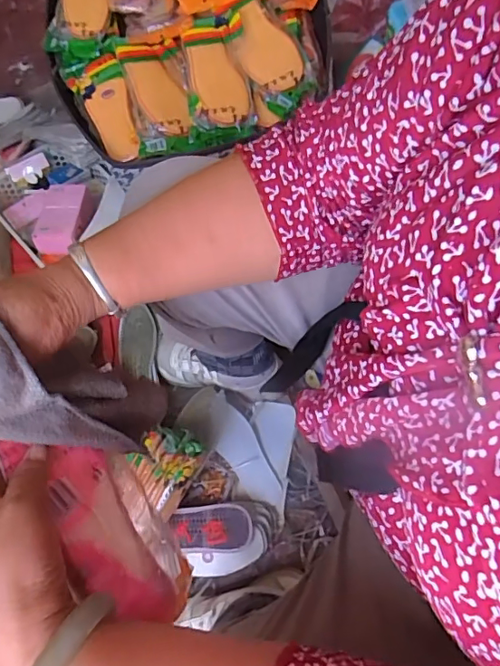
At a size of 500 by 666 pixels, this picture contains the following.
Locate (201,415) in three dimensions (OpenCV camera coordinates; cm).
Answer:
(-8.4, 11.6, 74.5)

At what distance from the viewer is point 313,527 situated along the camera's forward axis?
30.58 inches

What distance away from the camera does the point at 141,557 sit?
33.1cm

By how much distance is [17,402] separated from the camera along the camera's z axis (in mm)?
290

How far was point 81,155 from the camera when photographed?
767mm

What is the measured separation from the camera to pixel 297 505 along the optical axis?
30.84 inches

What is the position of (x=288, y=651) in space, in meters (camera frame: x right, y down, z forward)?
(0.015, 0.169, 0.284)

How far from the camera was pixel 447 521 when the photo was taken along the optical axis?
25.2 cm

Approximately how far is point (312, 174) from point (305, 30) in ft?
1.355

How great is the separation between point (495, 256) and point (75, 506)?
270mm

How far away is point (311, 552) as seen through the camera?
763mm

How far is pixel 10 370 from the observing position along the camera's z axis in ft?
0.932

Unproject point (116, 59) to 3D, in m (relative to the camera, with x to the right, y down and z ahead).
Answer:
(-0.188, -0.367, 0.649)

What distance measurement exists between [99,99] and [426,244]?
559 mm

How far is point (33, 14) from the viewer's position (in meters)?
0.890

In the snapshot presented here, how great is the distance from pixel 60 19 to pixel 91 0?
0.165 ft

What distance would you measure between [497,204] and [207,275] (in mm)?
197
